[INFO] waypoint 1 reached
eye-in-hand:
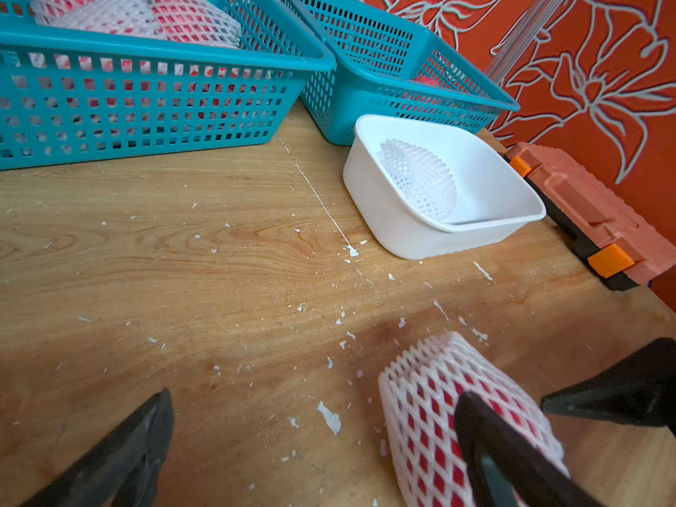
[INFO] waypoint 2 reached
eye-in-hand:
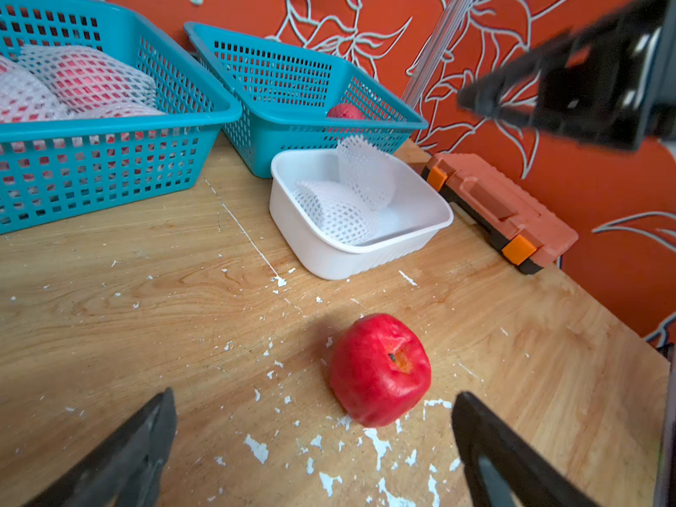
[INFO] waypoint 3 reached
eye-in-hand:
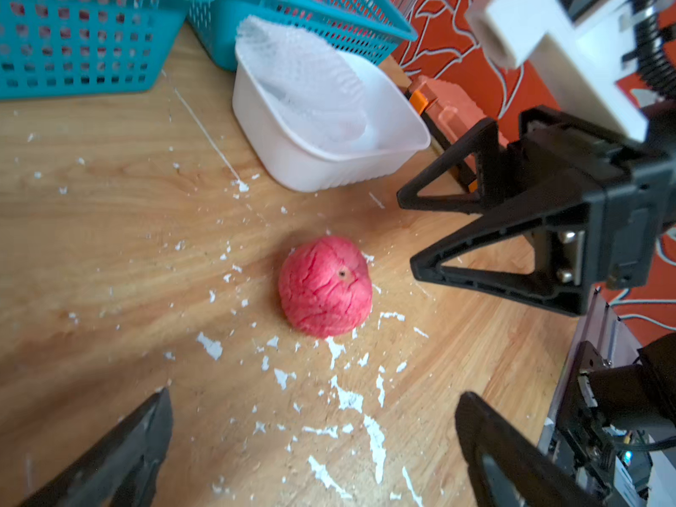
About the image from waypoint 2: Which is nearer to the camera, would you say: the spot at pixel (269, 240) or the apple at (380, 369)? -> the apple at (380, 369)
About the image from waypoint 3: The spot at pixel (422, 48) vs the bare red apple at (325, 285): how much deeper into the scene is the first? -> 53.6 cm
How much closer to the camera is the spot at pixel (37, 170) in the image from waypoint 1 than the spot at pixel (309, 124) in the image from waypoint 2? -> 13.5 cm
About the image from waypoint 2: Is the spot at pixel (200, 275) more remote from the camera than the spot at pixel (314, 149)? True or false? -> false
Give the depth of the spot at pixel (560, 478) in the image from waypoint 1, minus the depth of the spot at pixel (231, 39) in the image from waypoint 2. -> -36.7 cm
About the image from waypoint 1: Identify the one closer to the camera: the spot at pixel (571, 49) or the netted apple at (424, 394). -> the netted apple at (424, 394)
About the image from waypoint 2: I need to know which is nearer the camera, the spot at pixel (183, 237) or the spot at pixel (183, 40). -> the spot at pixel (183, 237)
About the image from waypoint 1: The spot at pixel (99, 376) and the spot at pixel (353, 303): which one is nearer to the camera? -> the spot at pixel (99, 376)
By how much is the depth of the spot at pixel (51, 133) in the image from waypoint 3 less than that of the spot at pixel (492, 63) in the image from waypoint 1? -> 54.1 cm
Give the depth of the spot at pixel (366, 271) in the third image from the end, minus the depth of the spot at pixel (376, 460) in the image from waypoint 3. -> 6.3 cm
